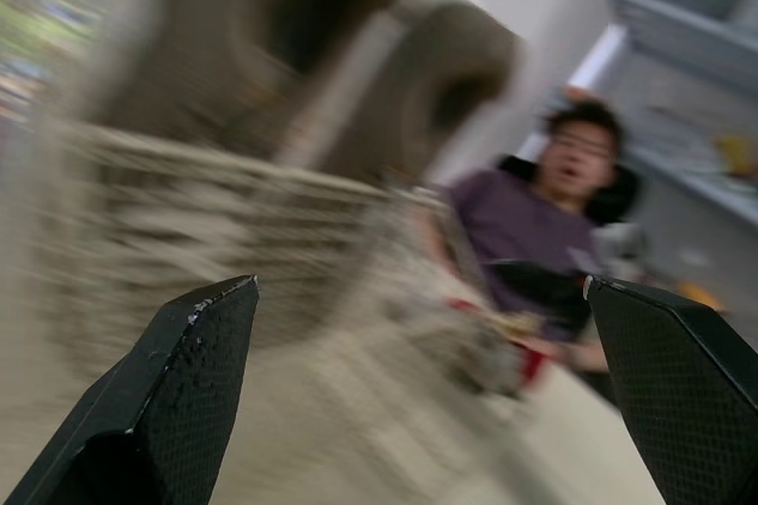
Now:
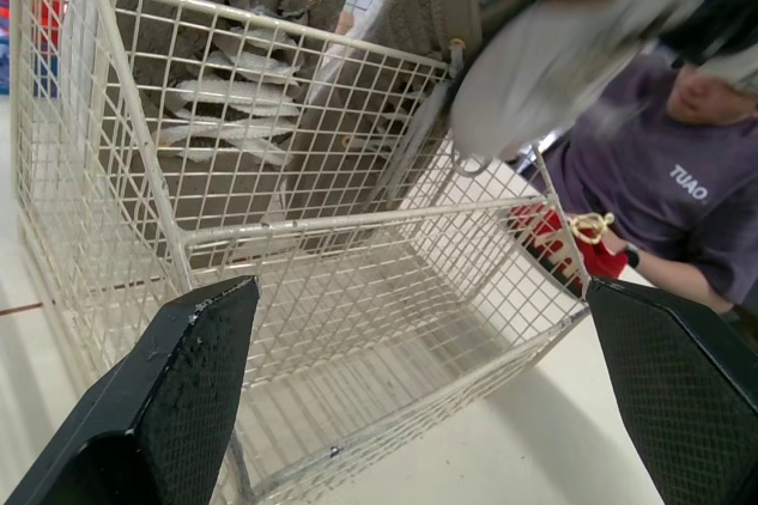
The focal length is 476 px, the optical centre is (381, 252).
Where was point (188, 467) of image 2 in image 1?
on the gripper
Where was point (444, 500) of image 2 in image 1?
out of view
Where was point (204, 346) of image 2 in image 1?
on the gripper
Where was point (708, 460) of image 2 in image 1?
on the gripper
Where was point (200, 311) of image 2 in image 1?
on the gripper
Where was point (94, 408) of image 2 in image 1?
on the gripper
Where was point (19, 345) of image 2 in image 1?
out of view
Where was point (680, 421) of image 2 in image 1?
on the gripper
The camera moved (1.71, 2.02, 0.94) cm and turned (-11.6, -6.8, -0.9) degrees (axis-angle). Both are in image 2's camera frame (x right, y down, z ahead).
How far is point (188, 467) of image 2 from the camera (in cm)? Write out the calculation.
In image 1: it moves with the camera, so can't triangulate
Depth ≈ 6.6 cm
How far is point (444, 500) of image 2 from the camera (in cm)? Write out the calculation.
In image 1: out of view, so can't triangulate
Depth ≈ 24.6 cm
